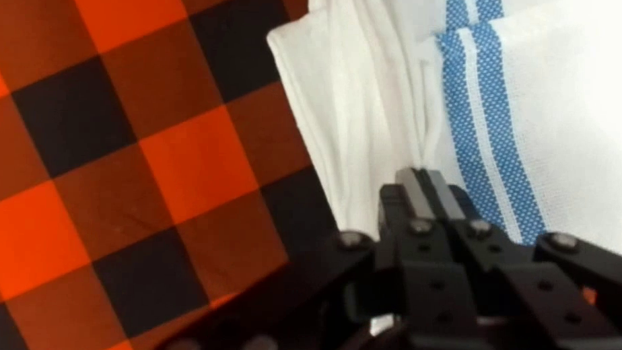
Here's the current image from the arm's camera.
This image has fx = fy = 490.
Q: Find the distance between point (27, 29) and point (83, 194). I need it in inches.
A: I get 3 inches.
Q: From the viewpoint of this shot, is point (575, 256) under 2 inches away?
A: No.
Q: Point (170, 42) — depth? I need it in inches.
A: Somewhere near 8 inches.
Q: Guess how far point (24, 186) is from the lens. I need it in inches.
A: Looks like 9 inches.
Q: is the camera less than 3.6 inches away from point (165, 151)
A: No.
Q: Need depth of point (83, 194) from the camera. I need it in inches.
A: Roughly 9 inches from the viewpoint.
